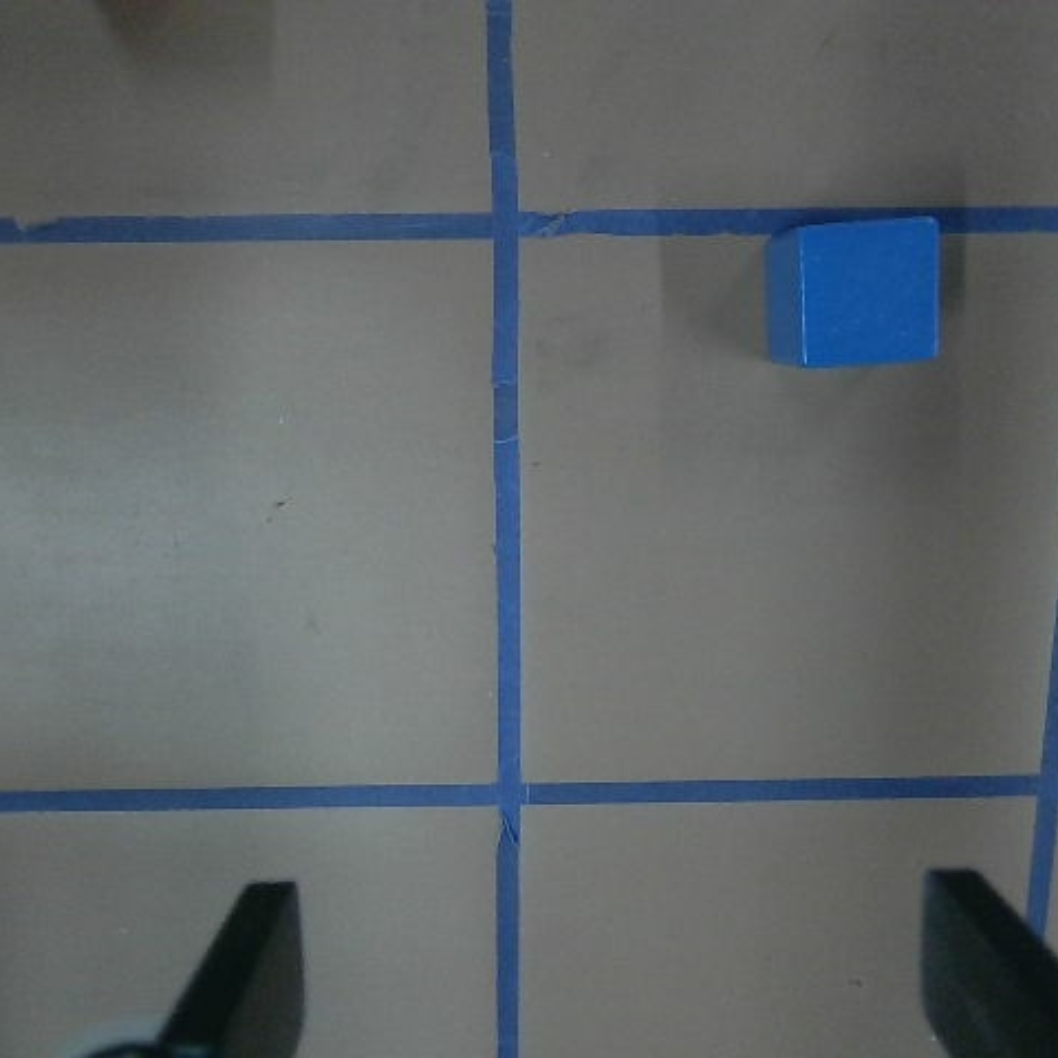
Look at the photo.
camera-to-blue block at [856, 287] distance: 35.9 centimetres
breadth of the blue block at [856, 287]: 6.2 centimetres
